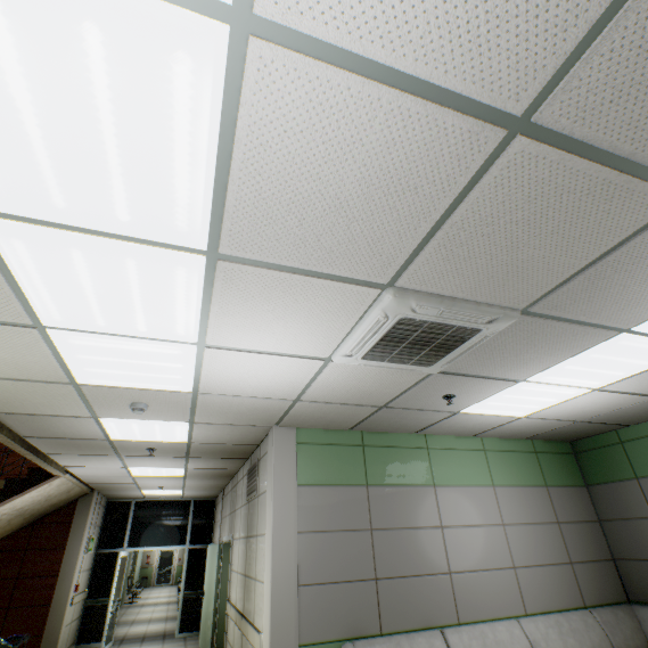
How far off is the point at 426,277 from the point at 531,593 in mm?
4911

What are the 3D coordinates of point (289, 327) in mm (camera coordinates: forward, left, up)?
(2488, 235, -28)

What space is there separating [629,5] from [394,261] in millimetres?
1156

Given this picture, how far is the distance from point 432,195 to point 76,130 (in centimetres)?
137

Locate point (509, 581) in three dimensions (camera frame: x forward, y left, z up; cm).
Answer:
(454, -236, -328)

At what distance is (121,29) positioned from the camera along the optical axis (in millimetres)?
1055

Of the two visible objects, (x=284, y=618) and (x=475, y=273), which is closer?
(x=475, y=273)

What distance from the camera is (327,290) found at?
7.07 ft

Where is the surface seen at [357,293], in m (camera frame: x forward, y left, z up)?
(2.19, -0.20, 0.18)

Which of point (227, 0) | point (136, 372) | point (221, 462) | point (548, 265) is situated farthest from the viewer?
point (221, 462)

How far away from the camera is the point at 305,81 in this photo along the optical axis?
1.20 metres

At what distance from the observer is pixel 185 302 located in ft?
7.16

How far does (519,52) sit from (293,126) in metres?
0.74

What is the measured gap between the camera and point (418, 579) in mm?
4194

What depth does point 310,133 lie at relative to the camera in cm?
134

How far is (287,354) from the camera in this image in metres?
2.87

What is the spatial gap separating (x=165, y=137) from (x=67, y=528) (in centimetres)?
986

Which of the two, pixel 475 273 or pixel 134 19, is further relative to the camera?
pixel 475 273

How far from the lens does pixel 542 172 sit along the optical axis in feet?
5.04

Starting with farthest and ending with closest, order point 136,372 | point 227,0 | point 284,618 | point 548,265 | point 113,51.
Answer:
point 284,618 > point 136,372 > point 548,265 > point 113,51 > point 227,0

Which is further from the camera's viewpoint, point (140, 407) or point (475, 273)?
point (140, 407)

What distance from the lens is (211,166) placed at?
1433 millimetres

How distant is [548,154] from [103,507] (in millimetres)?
12052
